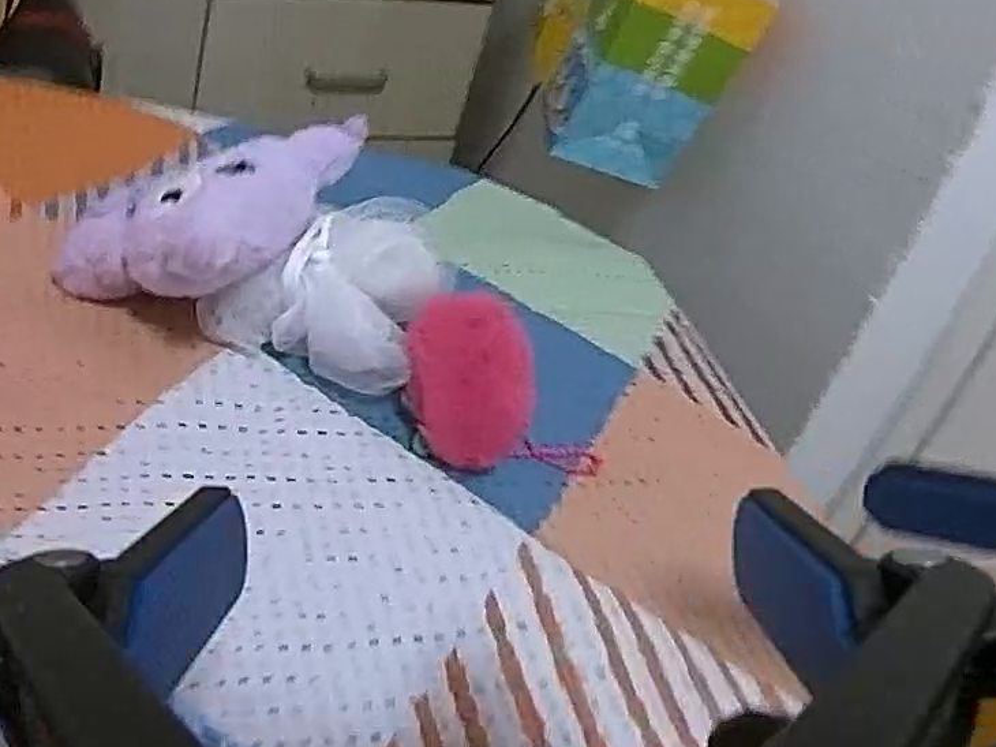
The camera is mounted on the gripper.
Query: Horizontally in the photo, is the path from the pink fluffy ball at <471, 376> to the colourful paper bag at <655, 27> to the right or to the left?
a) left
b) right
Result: b) right
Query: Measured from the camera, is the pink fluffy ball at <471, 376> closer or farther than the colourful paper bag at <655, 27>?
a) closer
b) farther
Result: a) closer
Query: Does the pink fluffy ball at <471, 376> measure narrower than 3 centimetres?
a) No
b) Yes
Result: a) No
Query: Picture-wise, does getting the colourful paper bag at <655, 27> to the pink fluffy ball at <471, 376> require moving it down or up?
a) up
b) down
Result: b) down
